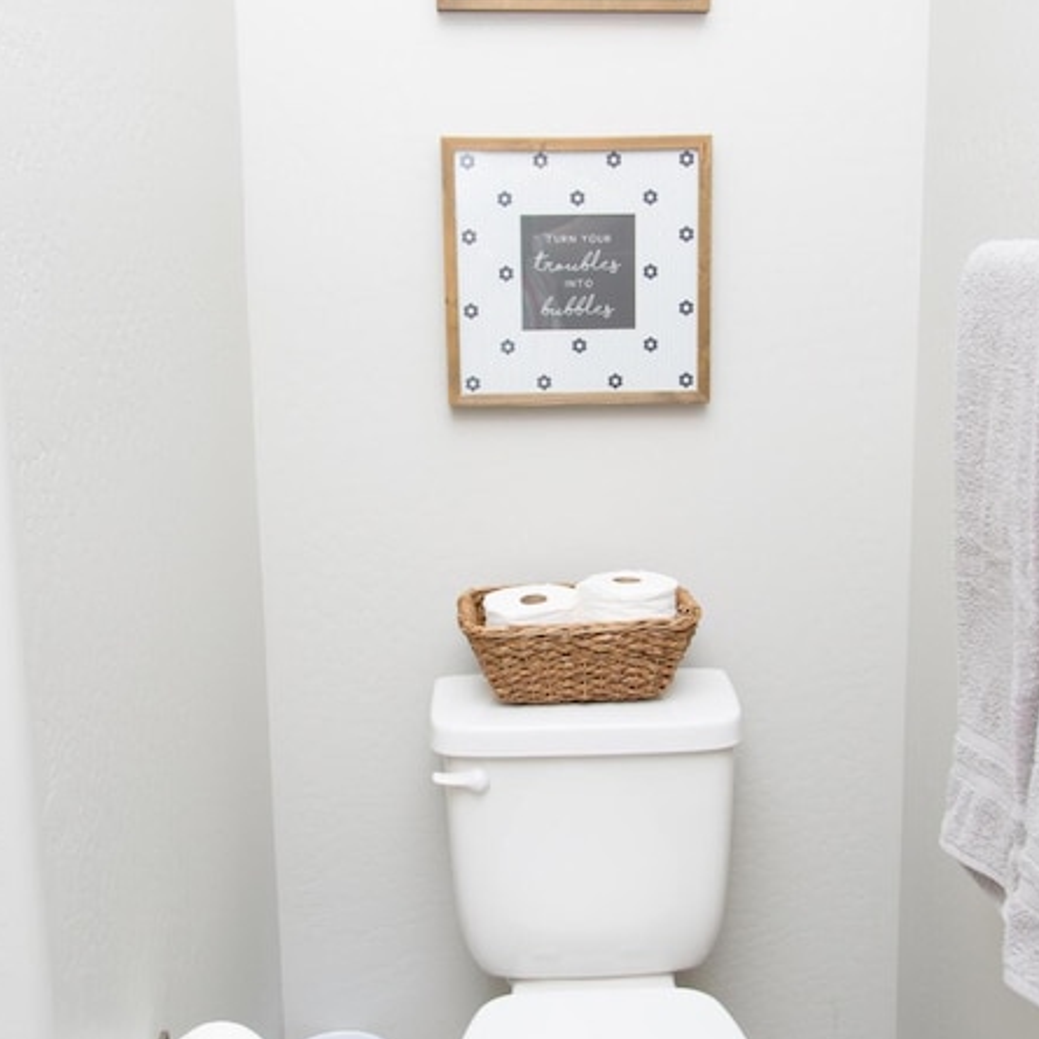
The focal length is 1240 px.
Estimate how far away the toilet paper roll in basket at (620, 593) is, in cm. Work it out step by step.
Endpoints: (576, 595), (677, 595)
Actual size ≈ 13.0 cm
Size in the image = 677 - 576 = 101 px
Depth = focal length * actual size / size in the image = 1240 * 13.0 / 101 = 159.6 cm
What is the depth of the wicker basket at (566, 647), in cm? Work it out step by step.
Endpoints: (458, 625), (699, 625)
Actual size ≈ 30.3 cm
Size in the image = 699 - 458 = 241 px
Depth = focal length * actual size / size in the image = 1240 * 30.3 / 241 = 155.9 cm
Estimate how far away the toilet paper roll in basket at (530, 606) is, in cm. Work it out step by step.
Endpoints: (482, 608), (577, 603)
Actual size ≈ 12.2 cm
Size in the image = sqrt((577 - 482)^2 + (608 - 603)^2) = 95 px
Depth = focal length * actual size / size in the image = 1240 * 12.2 / 95 = 159.2 cm
